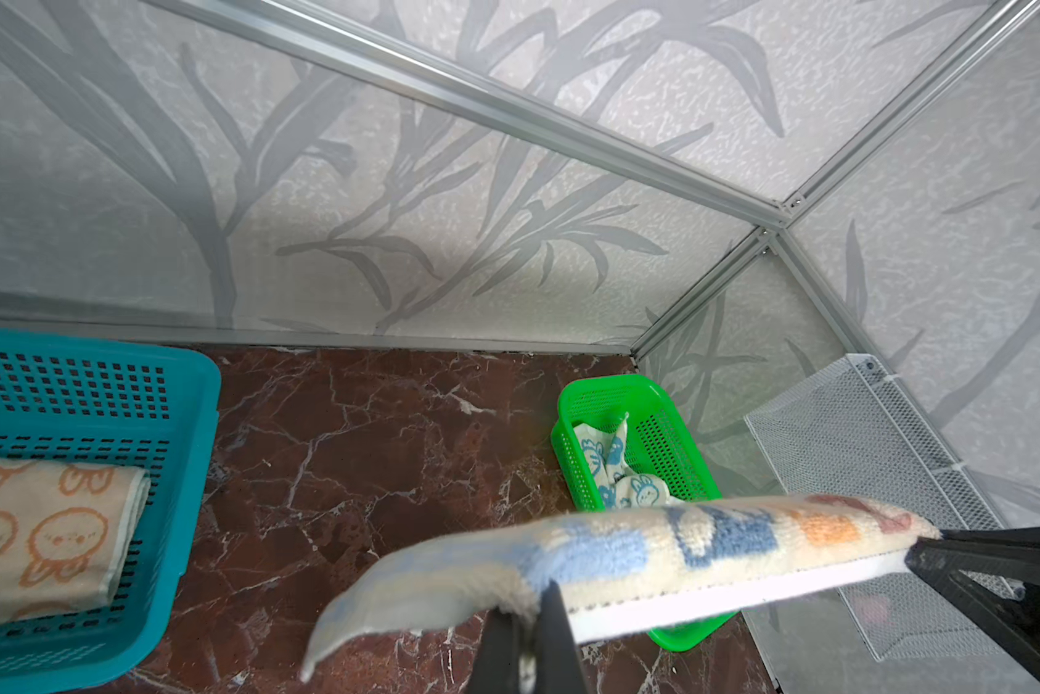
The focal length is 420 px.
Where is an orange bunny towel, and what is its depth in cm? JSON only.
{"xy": [36, 520], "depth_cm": 37.4}
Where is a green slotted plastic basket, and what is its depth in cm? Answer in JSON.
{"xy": [595, 402], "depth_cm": 74.2}
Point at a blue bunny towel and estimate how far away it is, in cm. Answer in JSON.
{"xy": [628, 489], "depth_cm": 71.0}
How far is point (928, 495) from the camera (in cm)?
55.2
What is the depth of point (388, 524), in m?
0.53
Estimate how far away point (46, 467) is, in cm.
39.2
